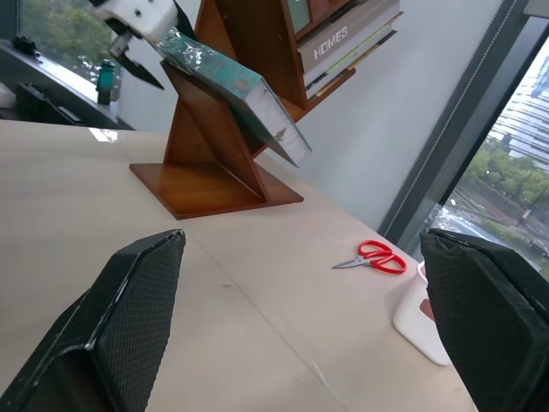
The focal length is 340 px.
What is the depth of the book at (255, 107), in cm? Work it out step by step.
Physical size ≈ 21.8 cm
Endpoints: (171, 29), (306, 154)
Size in the image = √((306 − 171)² + (154 − 29)²) = 184 px
Distance = focal length × physical size / size in the image = 340 × 21.8 / 184 = 40.3 cm
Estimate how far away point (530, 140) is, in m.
0.806
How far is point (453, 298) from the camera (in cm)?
8.2
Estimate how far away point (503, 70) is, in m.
0.713
